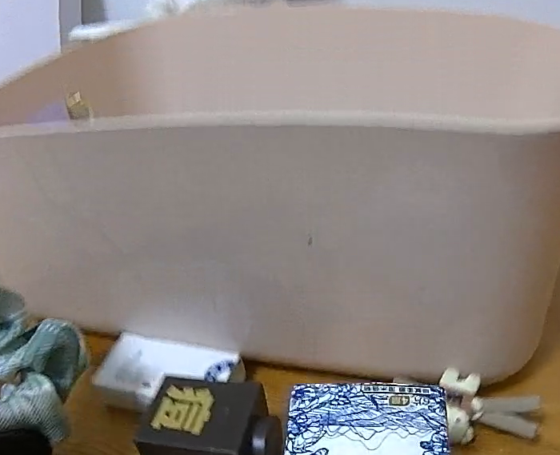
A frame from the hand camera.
> Could you check if the surface at (x=241, y=427) is closer to the camera than 29 cm? Yes or no?
yes
> Estimate the distance from the camera to the surface at (x=234, y=322).
Roughly 24.1 cm.
> Give me the range from the camera to the surface at (x=557, y=149).
16.5 cm or so.
> Is the surface at (x=502, y=246) located more distant from the camera compared to the surface at (x=108, y=411)? Yes or no?
no
